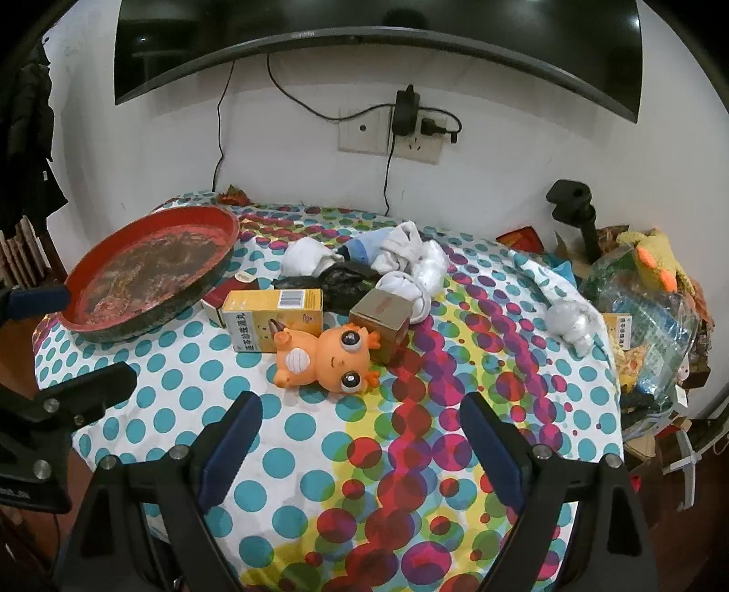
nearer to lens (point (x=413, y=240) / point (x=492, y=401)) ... point (x=492, y=401)
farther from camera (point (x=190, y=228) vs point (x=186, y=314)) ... point (x=190, y=228)
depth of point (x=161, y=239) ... 404 millimetres
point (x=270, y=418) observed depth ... 204 millimetres
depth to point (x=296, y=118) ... 390 millimetres
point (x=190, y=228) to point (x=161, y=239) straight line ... 61 millimetres
